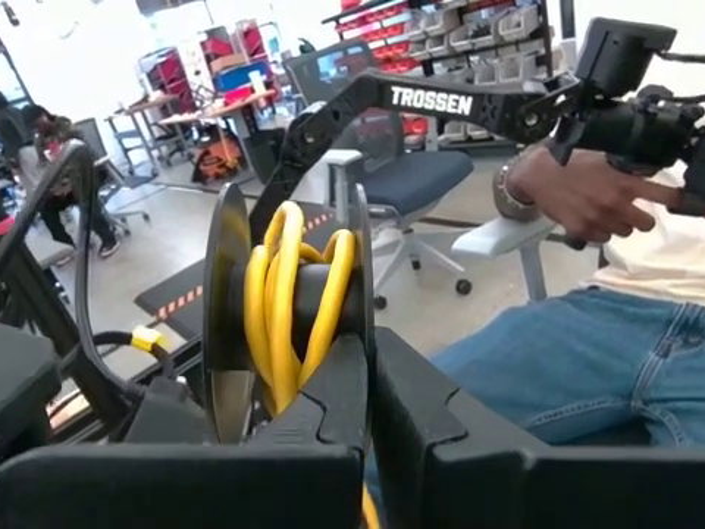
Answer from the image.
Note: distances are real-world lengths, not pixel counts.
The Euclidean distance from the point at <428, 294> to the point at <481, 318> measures 11.8 inches.
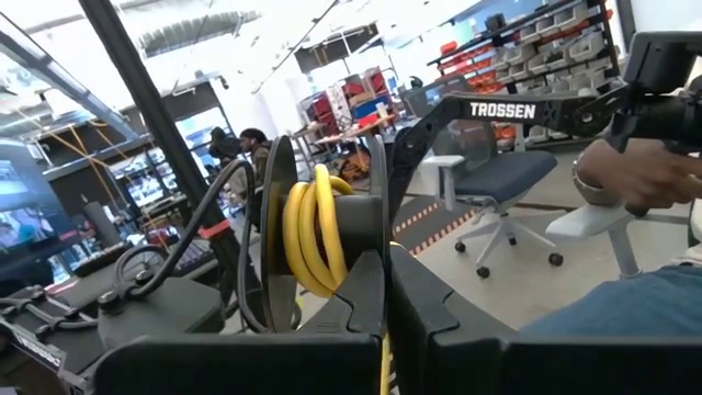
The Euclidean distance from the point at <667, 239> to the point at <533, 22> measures 80.1 inches.
